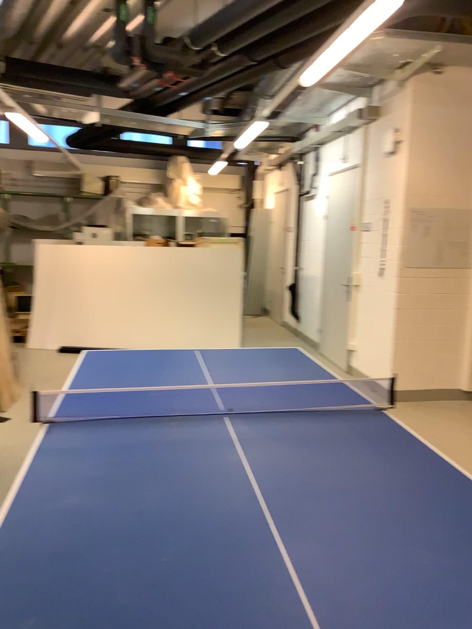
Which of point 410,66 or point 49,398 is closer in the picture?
point 49,398

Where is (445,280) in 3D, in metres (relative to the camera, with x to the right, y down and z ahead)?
(1.95, -0.25, 4.86)

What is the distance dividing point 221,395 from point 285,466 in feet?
1.98

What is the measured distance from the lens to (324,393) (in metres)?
2.44

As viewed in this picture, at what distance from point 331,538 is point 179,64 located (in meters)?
4.01

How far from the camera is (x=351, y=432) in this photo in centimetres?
215

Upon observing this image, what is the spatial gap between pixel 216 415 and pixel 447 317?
11.1 ft

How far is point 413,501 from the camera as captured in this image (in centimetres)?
161

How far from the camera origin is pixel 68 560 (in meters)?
1.28

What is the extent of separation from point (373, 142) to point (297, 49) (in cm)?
119

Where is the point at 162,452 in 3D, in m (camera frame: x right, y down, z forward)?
(-0.27, 0.53, 1.92)

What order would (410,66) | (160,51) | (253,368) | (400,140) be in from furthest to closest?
(400,140) > (410,66) > (160,51) > (253,368)

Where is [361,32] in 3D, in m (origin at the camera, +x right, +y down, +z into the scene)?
(0.74, -1.61, 3.06)

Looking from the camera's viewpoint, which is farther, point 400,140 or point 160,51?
point 400,140

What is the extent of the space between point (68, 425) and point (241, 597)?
4.03ft

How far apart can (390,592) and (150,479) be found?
81 cm

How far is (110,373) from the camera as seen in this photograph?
2857mm

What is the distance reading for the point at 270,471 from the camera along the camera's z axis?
178 centimetres

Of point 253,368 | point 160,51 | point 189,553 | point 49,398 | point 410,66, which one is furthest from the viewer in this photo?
point 410,66

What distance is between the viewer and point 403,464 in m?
1.86

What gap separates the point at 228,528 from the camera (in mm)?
1437

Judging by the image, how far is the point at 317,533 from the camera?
4.68ft

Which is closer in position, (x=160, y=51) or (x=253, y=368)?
(x=253, y=368)
